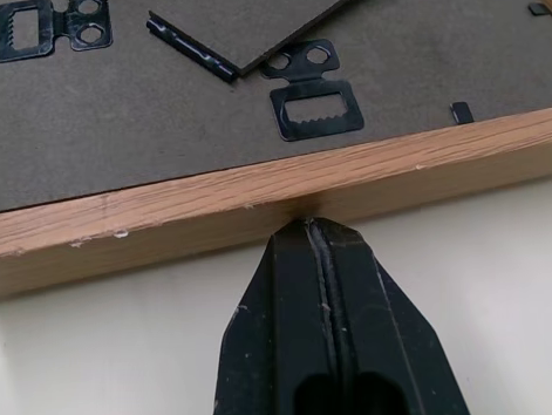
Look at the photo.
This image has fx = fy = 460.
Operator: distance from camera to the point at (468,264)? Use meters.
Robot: 0.117 m.
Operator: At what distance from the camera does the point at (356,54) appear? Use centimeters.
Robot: 11.6 cm.
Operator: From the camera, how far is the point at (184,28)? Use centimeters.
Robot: 10.9 cm.
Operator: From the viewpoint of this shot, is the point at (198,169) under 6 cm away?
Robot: No.
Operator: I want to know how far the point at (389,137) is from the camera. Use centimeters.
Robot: 10.4 cm.
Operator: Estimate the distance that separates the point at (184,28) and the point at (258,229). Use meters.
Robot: 0.052 m.
